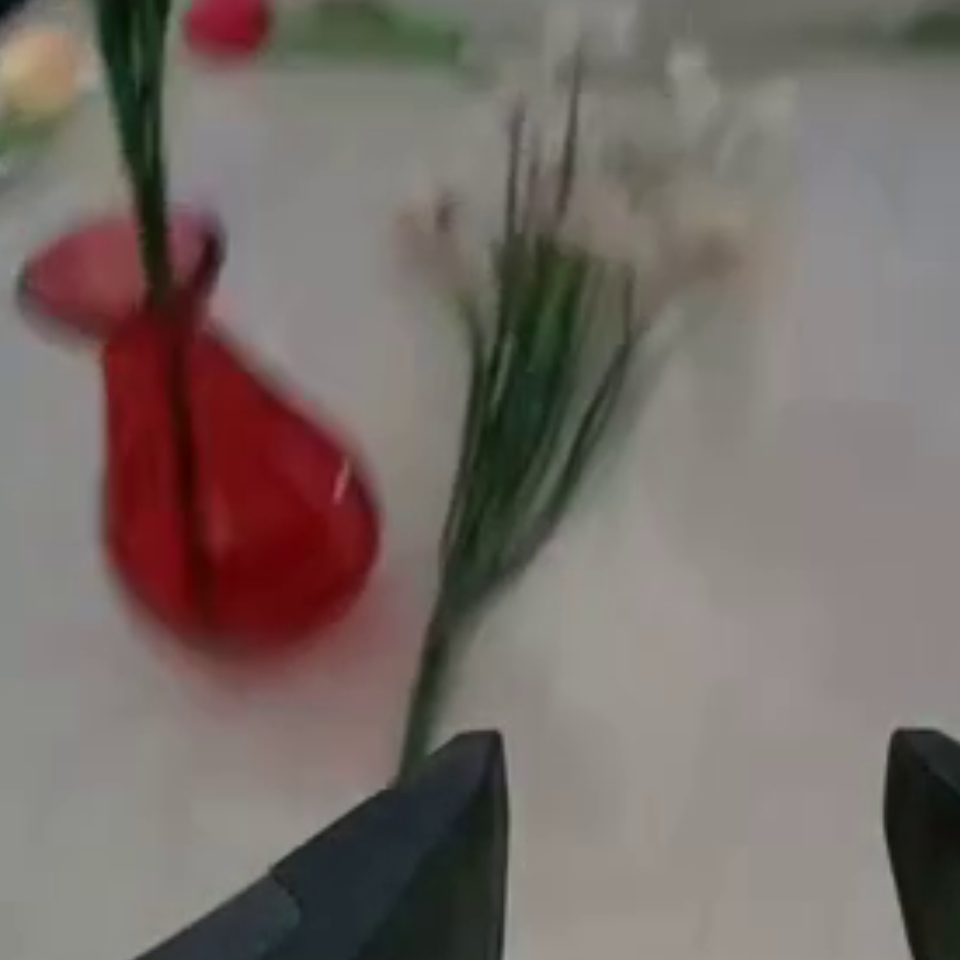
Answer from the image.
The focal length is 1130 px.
**I'm about to grab the red vase at 238,495. How wide is it (cm)? A rough figure will do.**
7 cm

**From where this photo was taken, how far away is the red vase at 238,495 (cm)? A rough figure will do.**
25 cm

